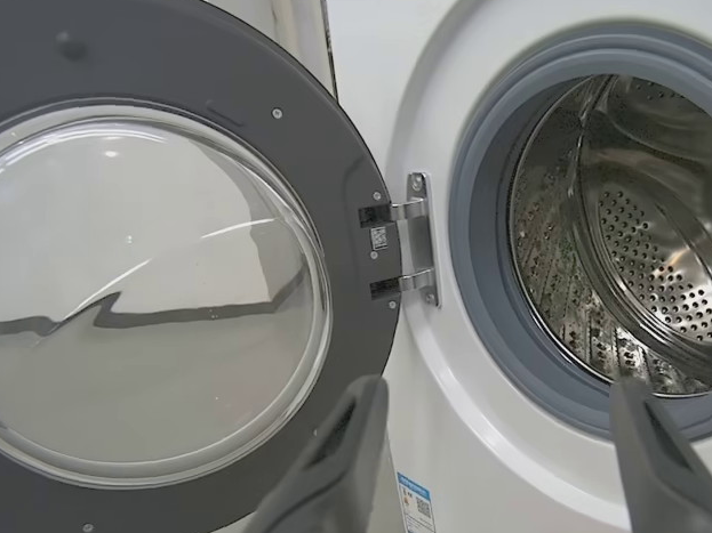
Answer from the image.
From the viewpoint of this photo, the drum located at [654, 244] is 29.1 inches away.
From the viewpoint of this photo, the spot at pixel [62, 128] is 17.8 inches away.
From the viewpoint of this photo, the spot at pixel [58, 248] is 18.2 inches away.
